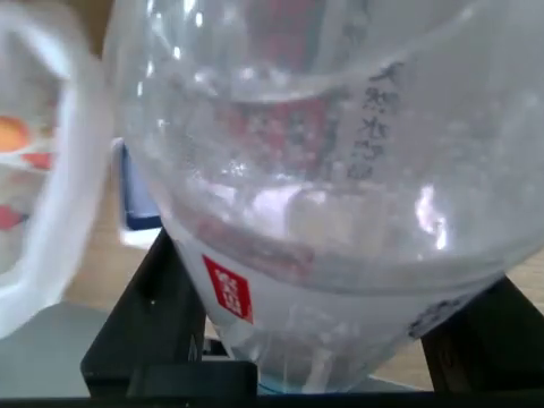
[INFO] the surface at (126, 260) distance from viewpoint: 16.3 inches
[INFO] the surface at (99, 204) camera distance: 17.5 inches
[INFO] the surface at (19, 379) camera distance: 50.2 inches
